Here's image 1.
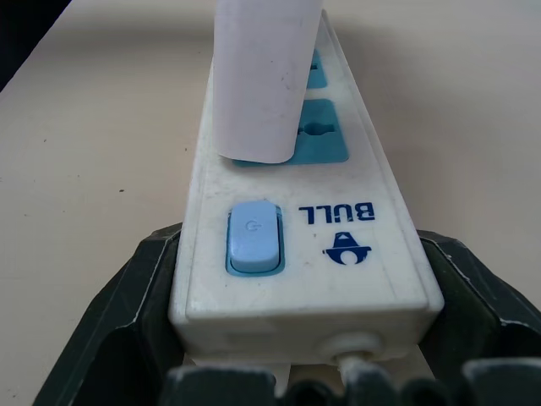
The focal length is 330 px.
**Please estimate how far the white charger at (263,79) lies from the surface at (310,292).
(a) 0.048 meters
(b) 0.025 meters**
(a) 0.048 meters

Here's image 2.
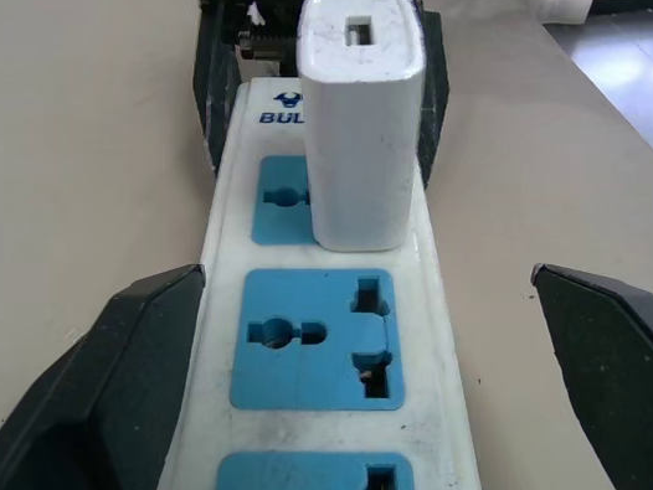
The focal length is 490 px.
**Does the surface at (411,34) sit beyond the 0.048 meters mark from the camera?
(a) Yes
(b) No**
(a) Yes

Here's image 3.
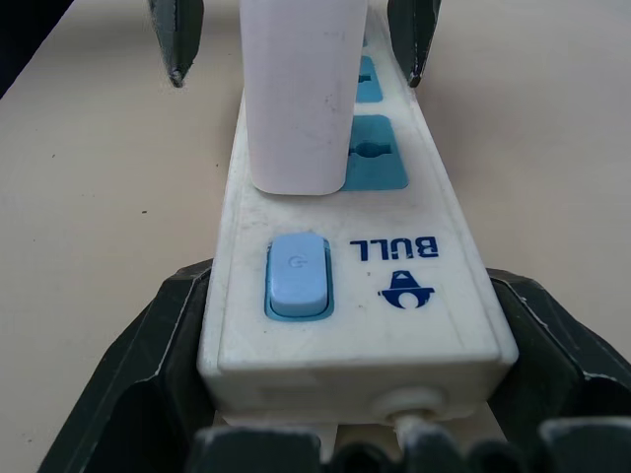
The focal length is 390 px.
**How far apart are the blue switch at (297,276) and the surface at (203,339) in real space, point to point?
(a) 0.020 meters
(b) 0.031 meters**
(a) 0.020 meters

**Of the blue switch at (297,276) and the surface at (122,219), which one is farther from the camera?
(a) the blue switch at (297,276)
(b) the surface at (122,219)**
(b) the surface at (122,219)

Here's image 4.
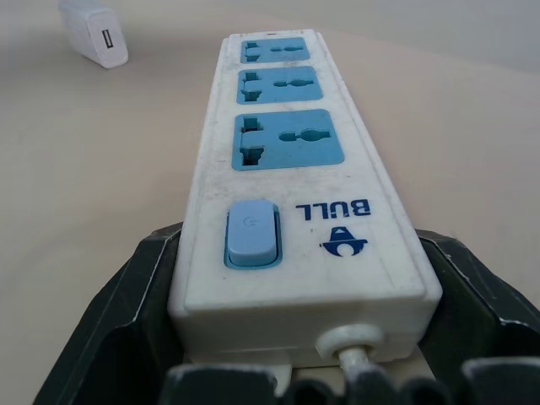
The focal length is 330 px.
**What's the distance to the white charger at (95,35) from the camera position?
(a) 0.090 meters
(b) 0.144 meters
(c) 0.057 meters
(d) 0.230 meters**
(d) 0.230 meters

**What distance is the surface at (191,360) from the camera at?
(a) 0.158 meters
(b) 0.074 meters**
(b) 0.074 meters

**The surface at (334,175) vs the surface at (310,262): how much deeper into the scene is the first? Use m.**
0.020 meters

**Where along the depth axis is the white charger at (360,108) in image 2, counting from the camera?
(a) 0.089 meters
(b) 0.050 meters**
(a) 0.089 meters

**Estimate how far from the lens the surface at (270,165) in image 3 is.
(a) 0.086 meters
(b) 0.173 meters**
(a) 0.086 meters

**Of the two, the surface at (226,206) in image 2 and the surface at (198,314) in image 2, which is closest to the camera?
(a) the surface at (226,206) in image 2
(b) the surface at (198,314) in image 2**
(b) the surface at (198,314) in image 2

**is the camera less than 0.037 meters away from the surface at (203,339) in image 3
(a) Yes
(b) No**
(b) No

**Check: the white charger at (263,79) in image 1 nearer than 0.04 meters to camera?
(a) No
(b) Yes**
(a) No

